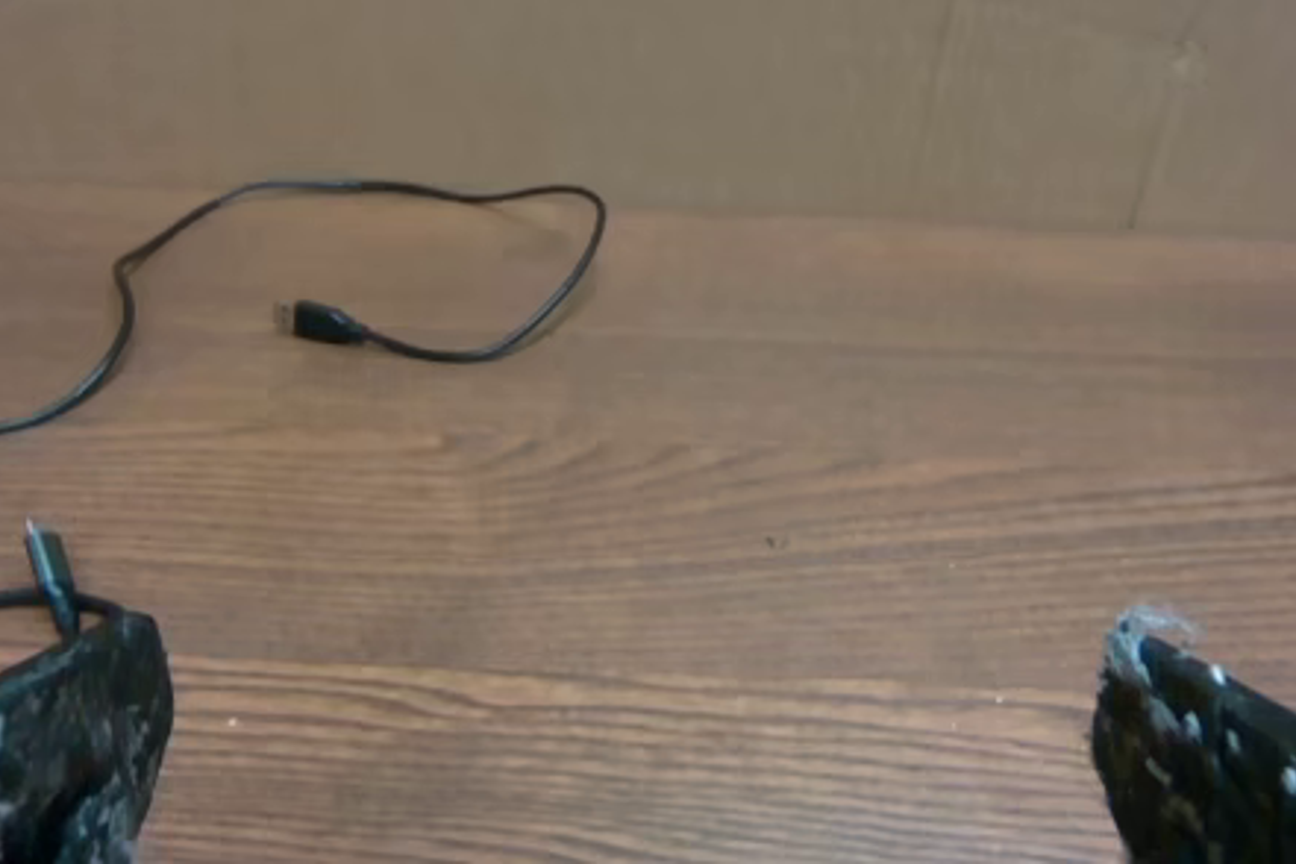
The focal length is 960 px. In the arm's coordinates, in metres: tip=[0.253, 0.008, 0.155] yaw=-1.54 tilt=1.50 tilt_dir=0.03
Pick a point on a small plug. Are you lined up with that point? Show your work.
Small plug: at (312, 321)
Spot straight below the gripper: below the picture
Gap right in the picture ~ -0.156 m
Gap up in the picture ~ 0.338 m
Picture right, in the arm's axes = (cos(yaw), sin(yaw)) = (cos(-1.54), sin(-1.54)) = (0.031, -1.000)
Picture up, in the arm's axes = (-sin(yaw), cos(yaw)) = (1.000, 0.031)
Move = gap right * picture right + gap up * picture up = -0.156 * (0.031, -1.000) + 0.338 * (1.000, 0.031) = (0.333, 0.166) m
New position = tip + move = (0.253, 0.008) + (0.333, 0.166) = (0.586, 0.174) m
Distance to move = sqrt(0.333**2 + 0.166**2) = 0.372 m
Lined up (within 0.02 m)? 0.372 >= 0.02, so no
